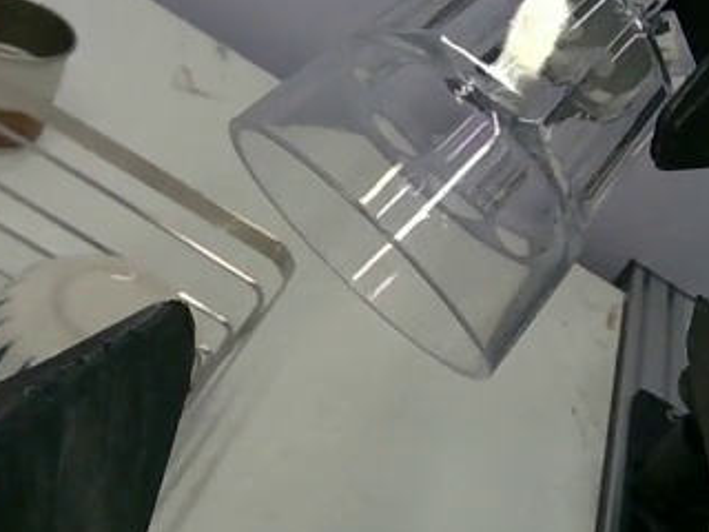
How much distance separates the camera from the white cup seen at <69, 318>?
43.6 centimeters.

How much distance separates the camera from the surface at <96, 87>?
71.4 centimeters.

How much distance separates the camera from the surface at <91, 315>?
44.1 centimeters.

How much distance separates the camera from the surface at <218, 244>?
63.9 centimeters.

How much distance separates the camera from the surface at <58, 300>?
44.3 centimeters.

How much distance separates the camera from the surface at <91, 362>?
12.6 centimeters.

